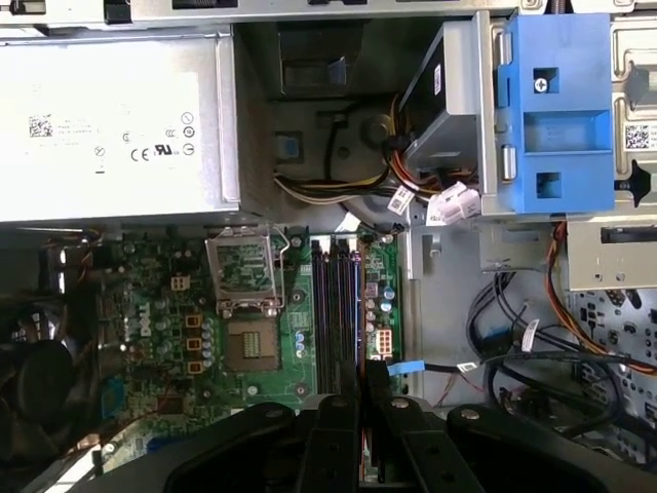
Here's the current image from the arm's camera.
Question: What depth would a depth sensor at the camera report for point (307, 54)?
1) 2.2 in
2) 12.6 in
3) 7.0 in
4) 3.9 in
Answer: 3)

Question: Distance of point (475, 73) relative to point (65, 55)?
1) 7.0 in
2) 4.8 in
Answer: 1)

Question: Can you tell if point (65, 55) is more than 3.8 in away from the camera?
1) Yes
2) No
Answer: 1)

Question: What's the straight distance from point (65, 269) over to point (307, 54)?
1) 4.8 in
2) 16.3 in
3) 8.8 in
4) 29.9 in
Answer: 3)

